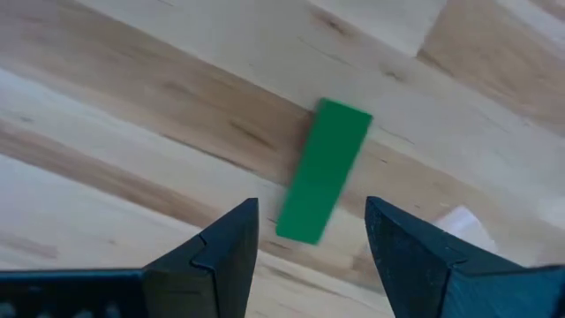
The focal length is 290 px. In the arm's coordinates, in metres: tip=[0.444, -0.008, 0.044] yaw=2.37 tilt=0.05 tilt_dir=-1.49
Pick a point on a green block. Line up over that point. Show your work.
Green block: pixel (322, 170)
Going straight down, the gripper lands at: (311, 169)
Gap right in the image ≈ 0.005 m
Gap up in the image ≈ -0.001 m
Image right, in the arm's axes = (cos(yaw), sin(yaw)) = (cos(2.37), sin(2.37)) = (-0.717, 0.697)
Image up, in the arm's axes = (-sin(yaw), cos(yaw)) = (-0.697, -0.717)
Move = gap right × image right + gap up × image up = 0.005 × (-0.717, 0.697) + (-0.001) × (-0.697, -0.717) = (-0.003, 0.004) m
Target = tip + move = (0.444, -0.008) + (-0.003, 0.004) = (0.441, -0.004) m
Distance to move = √((-0.003)² + 0.004²) = 0.005 m
Already lined up (within 0.02 m)? 0.005 < 0.02, so yes
